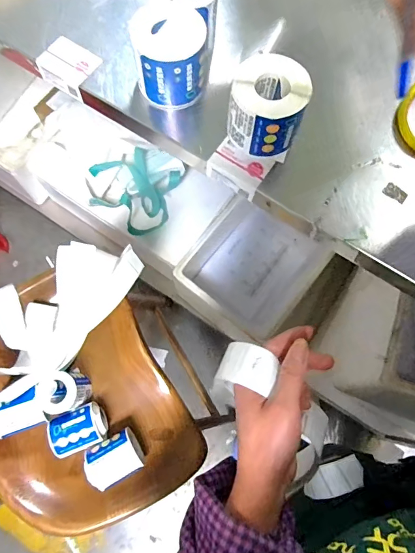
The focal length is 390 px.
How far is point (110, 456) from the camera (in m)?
0.527
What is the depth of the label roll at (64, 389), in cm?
57.1
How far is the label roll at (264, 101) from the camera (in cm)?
39.3
